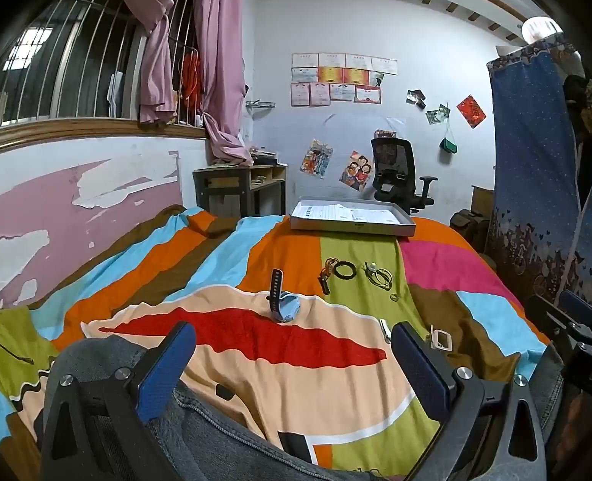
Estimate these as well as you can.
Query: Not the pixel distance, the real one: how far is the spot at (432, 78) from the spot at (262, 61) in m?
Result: approx. 1.93 metres
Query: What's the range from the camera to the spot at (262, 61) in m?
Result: approx. 2.10 metres
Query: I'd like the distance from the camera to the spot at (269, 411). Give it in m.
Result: approx. 0.22 metres
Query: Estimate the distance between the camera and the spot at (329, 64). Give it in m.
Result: approx. 2.01 metres
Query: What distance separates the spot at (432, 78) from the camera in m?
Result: approx. 1.83 metres
